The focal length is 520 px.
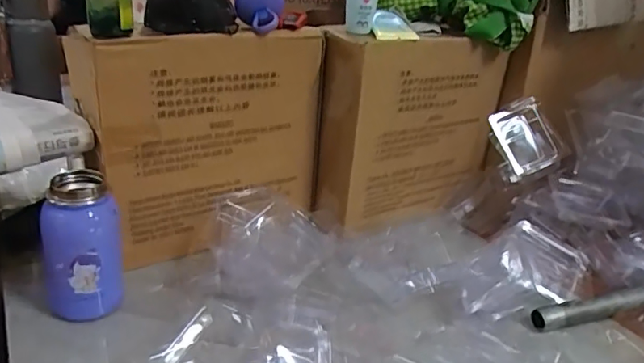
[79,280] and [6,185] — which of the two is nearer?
[79,280]

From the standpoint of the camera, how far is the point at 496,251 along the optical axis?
2.064ft

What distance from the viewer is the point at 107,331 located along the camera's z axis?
52.9cm

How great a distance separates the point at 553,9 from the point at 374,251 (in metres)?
0.428

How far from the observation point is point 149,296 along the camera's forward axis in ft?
1.916

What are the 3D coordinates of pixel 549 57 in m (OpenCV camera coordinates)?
(0.330, -0.180, 0.761)

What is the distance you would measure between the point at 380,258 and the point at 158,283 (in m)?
0.270

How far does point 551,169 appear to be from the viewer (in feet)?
2.402

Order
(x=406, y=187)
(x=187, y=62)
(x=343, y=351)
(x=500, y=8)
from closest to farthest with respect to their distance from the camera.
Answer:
(x=343, y=351), (x=187, y=62), (x=500, y=8), (x=406, y=187)

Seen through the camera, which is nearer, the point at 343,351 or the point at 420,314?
the point at 343,351

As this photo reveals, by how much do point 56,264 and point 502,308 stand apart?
471 millimetres

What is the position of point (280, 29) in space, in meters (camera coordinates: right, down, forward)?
(-0.050, -0.184, 0.620)

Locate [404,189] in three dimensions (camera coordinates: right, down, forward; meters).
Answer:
(0.122, 0.012, 0.773)

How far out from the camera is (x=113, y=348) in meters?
0.506

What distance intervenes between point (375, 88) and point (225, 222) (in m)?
0.254

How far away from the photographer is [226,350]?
514mm

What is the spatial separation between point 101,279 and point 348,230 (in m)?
0.329

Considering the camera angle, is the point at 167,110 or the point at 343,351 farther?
the point at 167,110

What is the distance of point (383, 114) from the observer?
2.208 ft

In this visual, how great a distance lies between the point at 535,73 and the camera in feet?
2.523

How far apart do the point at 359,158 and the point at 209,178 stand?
0.197 m

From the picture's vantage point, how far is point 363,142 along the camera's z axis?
2.216ft

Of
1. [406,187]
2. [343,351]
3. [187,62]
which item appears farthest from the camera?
[406,187]
